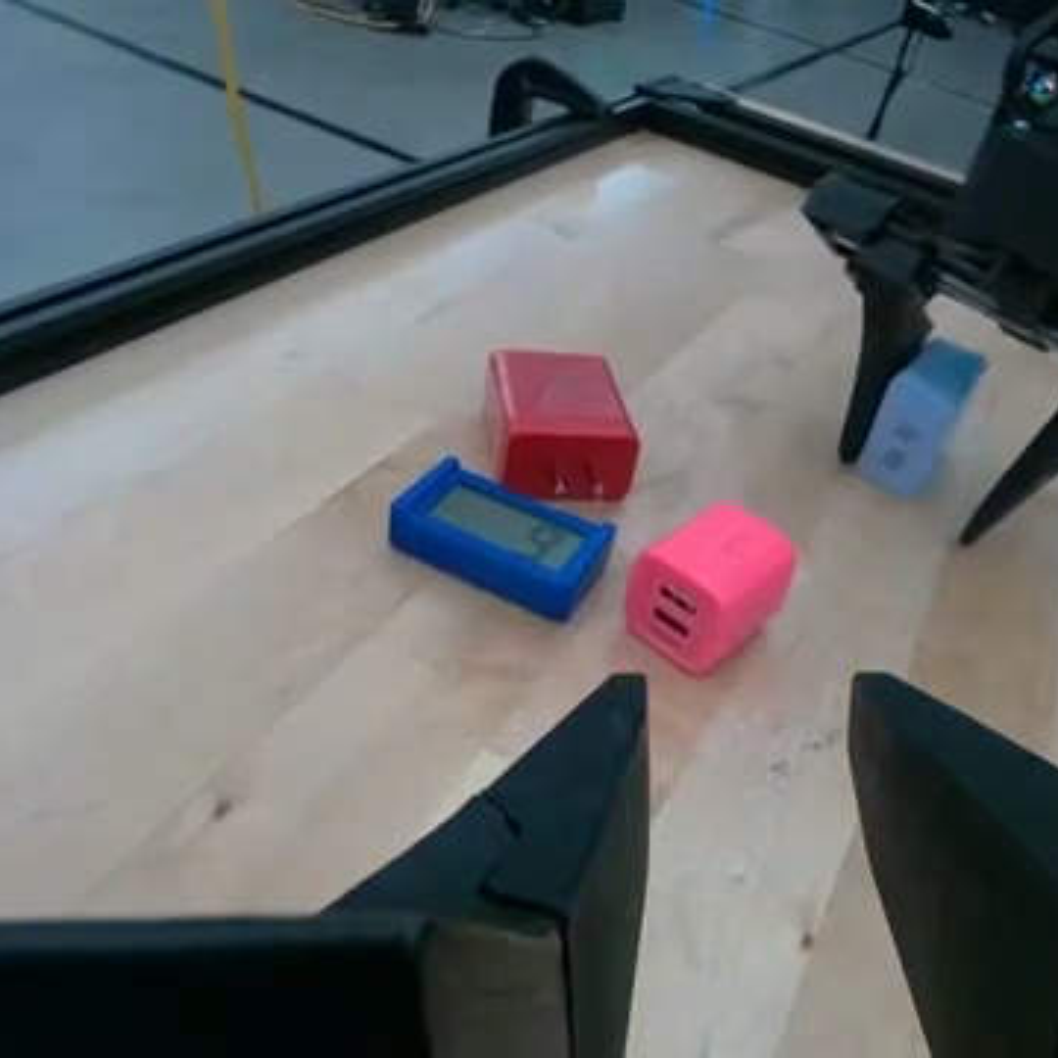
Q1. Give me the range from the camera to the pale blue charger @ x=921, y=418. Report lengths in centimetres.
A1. 36.4 centimetres or so.

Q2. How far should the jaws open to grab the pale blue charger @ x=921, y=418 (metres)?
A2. Close to 0.029 metres.

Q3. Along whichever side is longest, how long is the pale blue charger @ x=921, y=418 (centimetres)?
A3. Roughly 6.5 centimetres.

